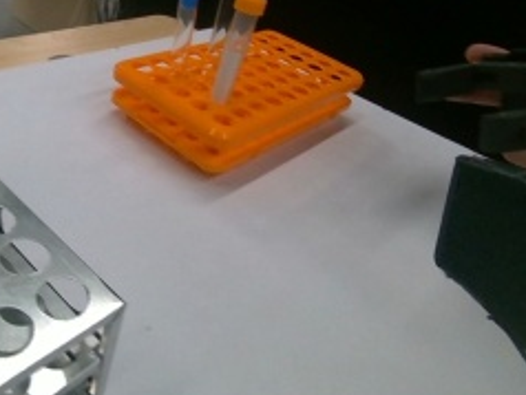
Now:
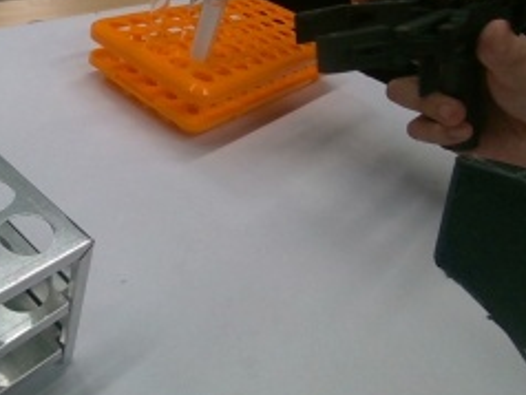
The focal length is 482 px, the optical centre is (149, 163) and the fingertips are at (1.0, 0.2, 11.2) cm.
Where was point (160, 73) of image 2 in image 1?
[181, 116]
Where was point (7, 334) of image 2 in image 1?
[43, 392]
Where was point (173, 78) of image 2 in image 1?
[194, 121]
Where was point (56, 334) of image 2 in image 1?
[86, 386]
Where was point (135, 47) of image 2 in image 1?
[157, 89]
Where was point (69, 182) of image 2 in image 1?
[94, 225]
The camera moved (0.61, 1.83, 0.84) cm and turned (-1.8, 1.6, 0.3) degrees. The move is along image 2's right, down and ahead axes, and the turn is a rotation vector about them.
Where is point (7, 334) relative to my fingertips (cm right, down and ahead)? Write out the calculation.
In image 1: (43, 392)
Lens distortion: small
With the camera's turn undone = (43, 392) rotated by (1.8, -1.6, -0.3) degrees = (32, 376)
Shift in y = 376 - 334 = 42 px
Pixels from centre = 376 - 163 = 213 px
Depth = (focal length * move down - pixels from centre * move ahead) / shift = (482 * 1.83 - 213 * 0.84) / 42 = (882.06 - 178.92) / 42 = 703.14 / 42 = 16.7 cm
Right of the camera = (x - centre x) * depth / focal length = (7 - 149) * 16.7 / 482 = -4.9 cm
Down from the camera = (y - centre y) * depth / focal length = (334 - 163) * 16.7 / 482 = 5.9 cm
From the fingertips = (right, down, depth) - fingertips = (-4.9, 5.9, 16.7) - (1.0, 0.2, 11.2) = (-5.9, 5.7, 5.5) cm
Would closing now pinch that exact spot? no
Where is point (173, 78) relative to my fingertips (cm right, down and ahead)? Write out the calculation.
In image 1: (194, 121)
Lens distortion: small
With the camera's turn undone = (194, 121) rotated by (1.8, -1.6, -0.3) degrees = (180, 106)
Shift in y = 106 - 78 = 28 px
Pixels from centre = 106 - 163 = -57 px
Depth = (focal length * move down - pixels from centre * move ahead) / shift = (482 * 1.83 - (-57) * 0.84) / 28 = (882.06 - (-47.88)) / 28 = 929.94 / 28 = 33.2 cm
Right of the camera = (x - centre x) * depth / focal length = (173 - 149) * 33.2 / 482 = 1.7 cm
Down from the camera = (y - centre y) * depth / focal length = (78 - 163) * 33.2 / 482 = -5.9 cm
From the fingertips = (right, down, depth) - fingertips = (1.7, -5.9, 33.2) - (1.0, 0.2, 11.2) = (0.7, -6.1, 22.0) cm
Would closing now pinch that exact spot? no
